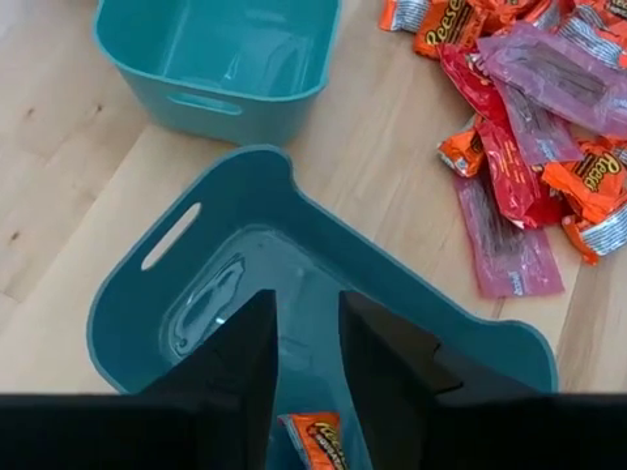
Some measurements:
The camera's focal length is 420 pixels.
Measuring the gap starting at the gripper and ending at the orange wrapper @ x=453, y=21, which direction would the ruler point, from the camera's view, left or right?
A) left
B) right

B

Would the orange wrapper @ x=453, y=21 mostly fit inside a crop of the image's left half?
A) yes
B) no

B

